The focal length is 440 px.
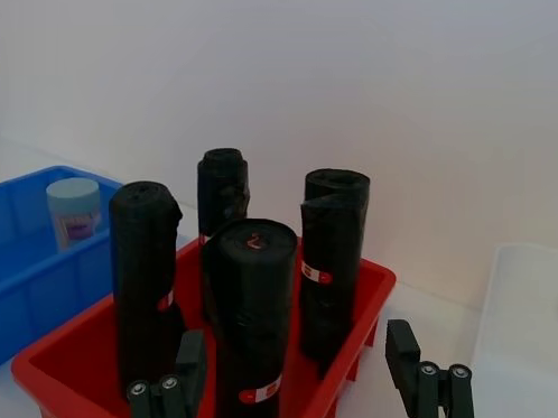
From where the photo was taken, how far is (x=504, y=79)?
361mm

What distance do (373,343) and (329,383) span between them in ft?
0.47

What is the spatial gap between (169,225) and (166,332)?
0.08 metres

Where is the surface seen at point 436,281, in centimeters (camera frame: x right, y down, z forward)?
(16.7, 7.7, 46.5)

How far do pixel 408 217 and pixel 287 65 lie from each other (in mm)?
203

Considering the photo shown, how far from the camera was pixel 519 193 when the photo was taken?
1.274ft

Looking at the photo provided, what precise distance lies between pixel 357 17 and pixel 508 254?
0.810 ft

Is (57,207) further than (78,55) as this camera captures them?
No

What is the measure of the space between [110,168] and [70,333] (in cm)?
41.9

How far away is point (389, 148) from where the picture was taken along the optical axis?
17.14 inches

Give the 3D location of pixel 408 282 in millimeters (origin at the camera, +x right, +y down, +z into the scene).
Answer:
(142, 81, 483)

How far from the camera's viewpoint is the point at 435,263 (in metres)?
0.46

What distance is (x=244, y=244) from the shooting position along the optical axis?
0.23 m

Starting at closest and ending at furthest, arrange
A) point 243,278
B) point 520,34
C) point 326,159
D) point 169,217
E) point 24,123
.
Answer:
point 243,278, point 169,217, point 520,34, point 326,159, point 24,123

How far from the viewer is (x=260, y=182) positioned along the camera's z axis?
1.752 ft

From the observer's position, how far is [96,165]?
67.9 centimetres

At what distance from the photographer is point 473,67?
0.37 meters

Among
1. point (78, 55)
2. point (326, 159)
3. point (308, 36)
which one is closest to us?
point (308, 36)

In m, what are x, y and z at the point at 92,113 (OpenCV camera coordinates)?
(-0.272, -0.139, 0.643)

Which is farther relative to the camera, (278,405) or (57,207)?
(57,207)

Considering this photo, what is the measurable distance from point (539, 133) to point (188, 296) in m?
0.33

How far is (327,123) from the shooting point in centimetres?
46.0
